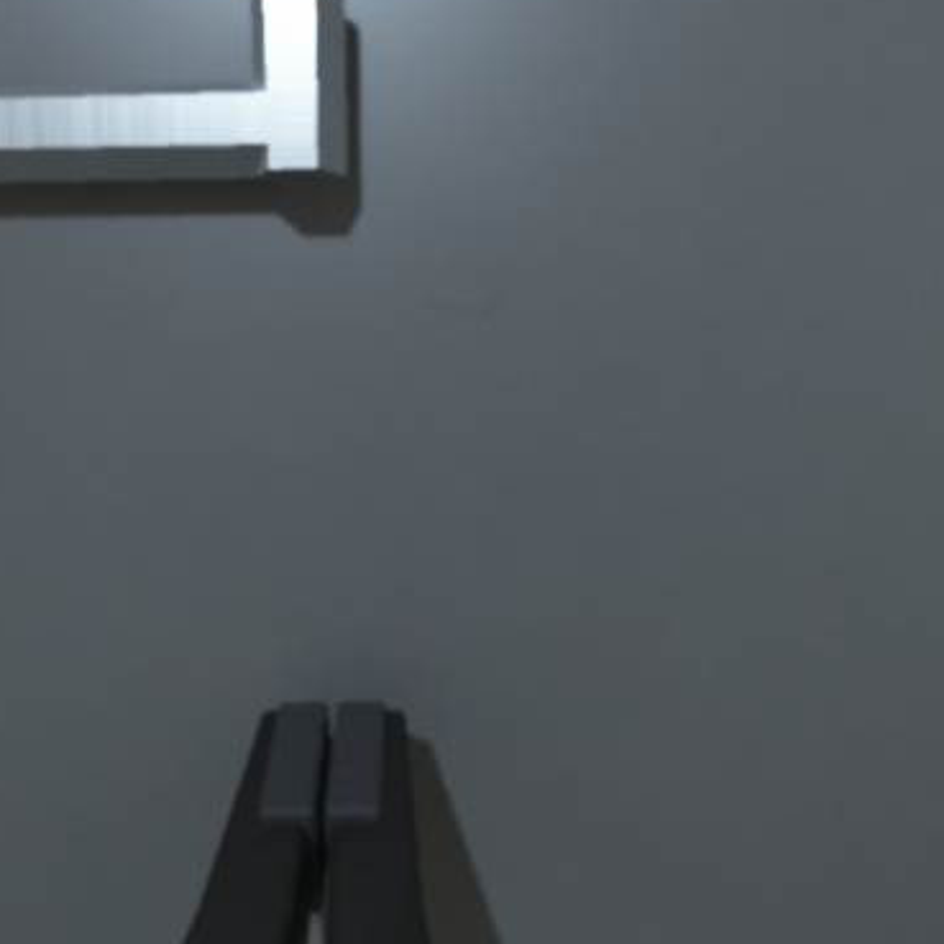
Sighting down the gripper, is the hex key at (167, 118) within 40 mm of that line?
no
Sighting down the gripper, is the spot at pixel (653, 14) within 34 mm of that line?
no
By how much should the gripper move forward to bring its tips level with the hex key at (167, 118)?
26 mm
